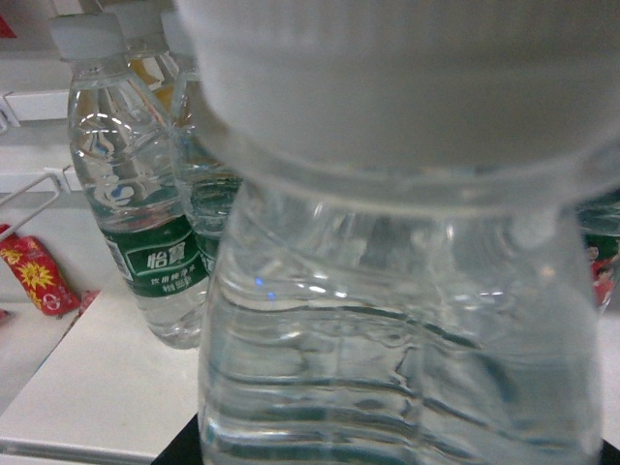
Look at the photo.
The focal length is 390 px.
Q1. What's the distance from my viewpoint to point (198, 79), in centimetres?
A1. 18.5 centimetres

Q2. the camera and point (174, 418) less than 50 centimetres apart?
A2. yes

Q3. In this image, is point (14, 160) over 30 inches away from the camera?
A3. no

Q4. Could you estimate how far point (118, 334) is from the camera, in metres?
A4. 0.321 metres

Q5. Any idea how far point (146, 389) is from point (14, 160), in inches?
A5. 16.8 inches

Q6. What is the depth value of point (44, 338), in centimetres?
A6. 64.3 centimetres

